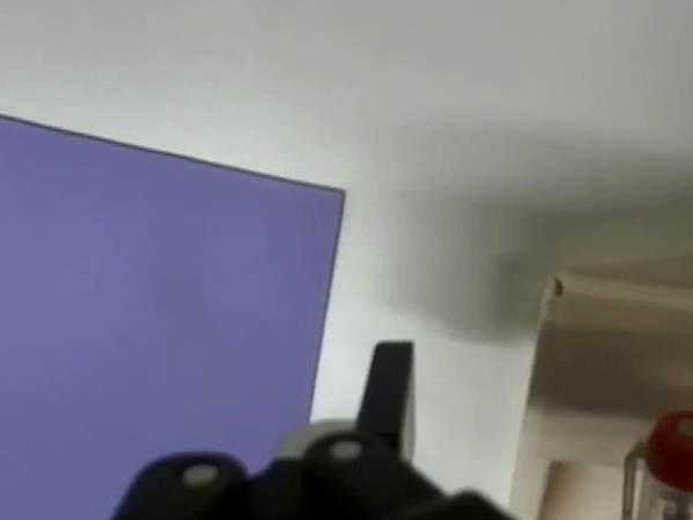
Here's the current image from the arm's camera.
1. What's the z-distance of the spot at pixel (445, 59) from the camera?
18.2 cm.
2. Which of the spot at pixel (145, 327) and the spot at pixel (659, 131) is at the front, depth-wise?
The spot at pixel (659, 131).
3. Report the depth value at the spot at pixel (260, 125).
19.2 cm.
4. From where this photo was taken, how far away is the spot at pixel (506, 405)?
19.6 cm.
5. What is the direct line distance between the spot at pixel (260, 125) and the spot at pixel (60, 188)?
4.8 cm.
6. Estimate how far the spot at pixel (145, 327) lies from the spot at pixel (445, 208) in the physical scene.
7.5 cm.
